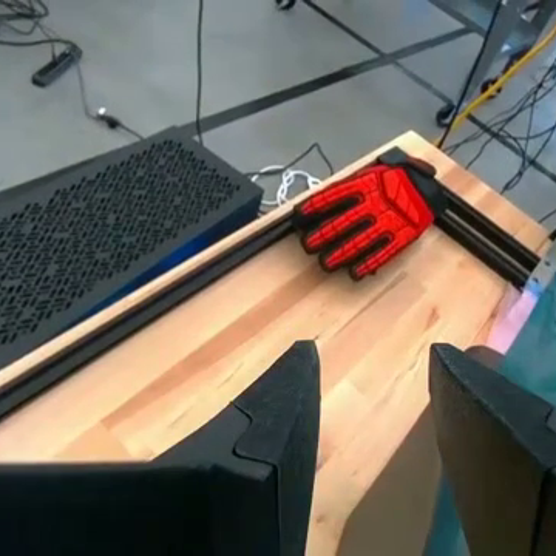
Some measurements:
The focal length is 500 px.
**Tell me the width of the red-and-black glove in the real world. Answer in a sentence.**
I'd say 4.5 inches.

**How far off is the red-and-black glove from whoever took this picture? Answer in a sentence.**
The camera is 25.1 inches from the red-and-black glove.

